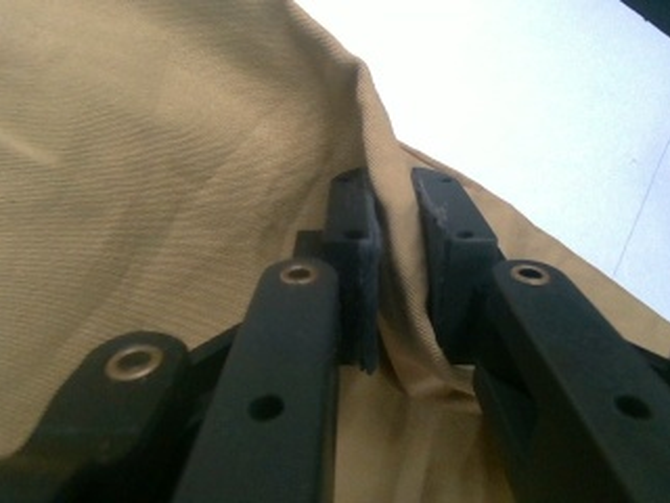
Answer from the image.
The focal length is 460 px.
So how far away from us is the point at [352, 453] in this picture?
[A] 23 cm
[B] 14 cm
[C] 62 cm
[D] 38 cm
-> [B]
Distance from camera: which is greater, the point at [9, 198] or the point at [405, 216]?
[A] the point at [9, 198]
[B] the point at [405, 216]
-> [A]
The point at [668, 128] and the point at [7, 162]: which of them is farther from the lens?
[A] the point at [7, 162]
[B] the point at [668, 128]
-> [B]
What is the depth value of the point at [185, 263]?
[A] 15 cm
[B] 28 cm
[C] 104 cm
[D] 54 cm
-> [A]
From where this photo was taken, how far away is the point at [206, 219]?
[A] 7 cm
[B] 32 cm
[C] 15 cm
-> [C]
